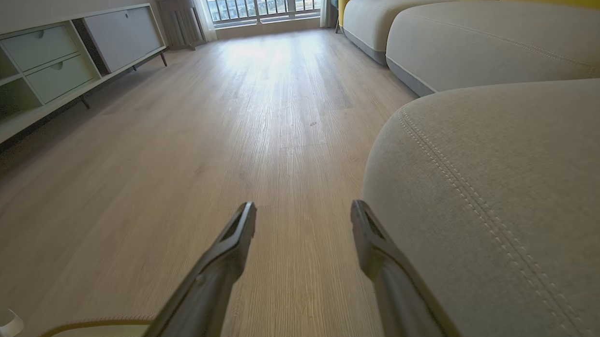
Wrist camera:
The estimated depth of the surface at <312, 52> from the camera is 78.9 inches.
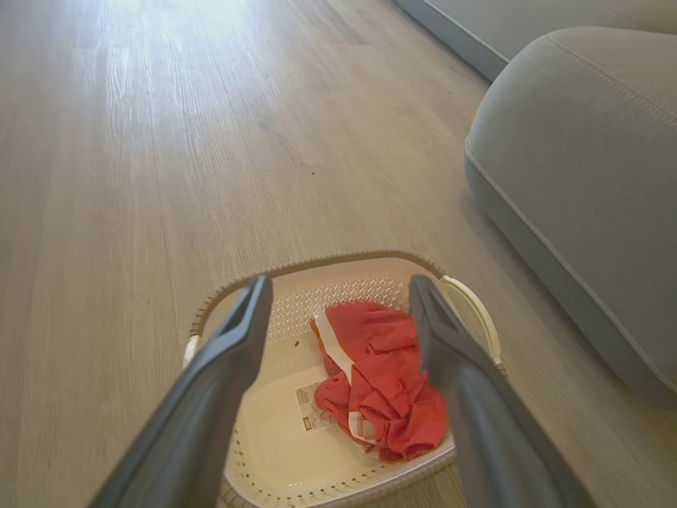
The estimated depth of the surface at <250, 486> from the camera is 13.7 inches.
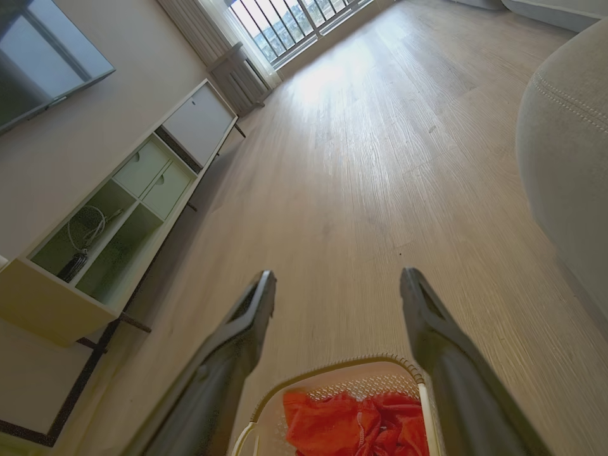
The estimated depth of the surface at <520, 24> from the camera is 44.2 inches.
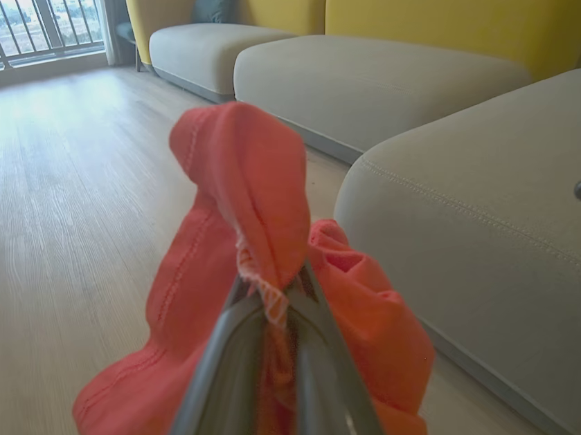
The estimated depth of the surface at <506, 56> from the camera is 45.7 inches.
